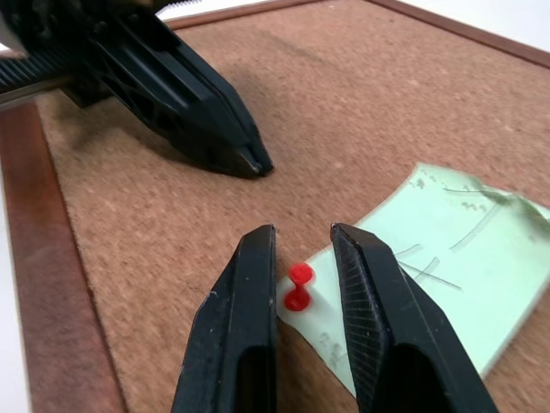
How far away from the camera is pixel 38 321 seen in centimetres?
9.3

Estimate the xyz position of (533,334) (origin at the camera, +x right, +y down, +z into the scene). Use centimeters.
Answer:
(6.7, 3.3, 9.4)

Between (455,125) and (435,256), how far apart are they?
3.20 inches

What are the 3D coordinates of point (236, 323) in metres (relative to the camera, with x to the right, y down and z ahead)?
(-0.007, 0.021, 0.065)

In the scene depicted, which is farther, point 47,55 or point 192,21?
point 192,21

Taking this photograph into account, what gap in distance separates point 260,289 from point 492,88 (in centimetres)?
18.5

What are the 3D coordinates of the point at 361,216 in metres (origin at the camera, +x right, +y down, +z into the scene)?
(0.029, 0.004, 0.123)

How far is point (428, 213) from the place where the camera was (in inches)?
4.86

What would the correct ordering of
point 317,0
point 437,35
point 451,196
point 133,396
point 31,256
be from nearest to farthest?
point 133,396, point 31,256, point 451,196, point 437,35, point 317,0

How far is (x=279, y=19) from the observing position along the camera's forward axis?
263 mm

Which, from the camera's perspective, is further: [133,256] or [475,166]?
[475,166]

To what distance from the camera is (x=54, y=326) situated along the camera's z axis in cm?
9.2

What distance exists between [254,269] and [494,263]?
3.04 inches

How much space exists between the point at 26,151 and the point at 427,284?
15.9 centimetres

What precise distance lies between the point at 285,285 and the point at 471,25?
0.253 meters

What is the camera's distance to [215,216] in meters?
0.122

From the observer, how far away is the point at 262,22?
259 millimetres

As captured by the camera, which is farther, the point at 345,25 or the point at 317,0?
the point at 317,0

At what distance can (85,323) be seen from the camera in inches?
3.65

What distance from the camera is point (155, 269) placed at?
107 millimetres

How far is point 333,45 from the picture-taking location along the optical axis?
229mm

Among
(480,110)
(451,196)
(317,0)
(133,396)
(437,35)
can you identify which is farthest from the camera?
(317,0)

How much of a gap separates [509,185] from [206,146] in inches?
4.49
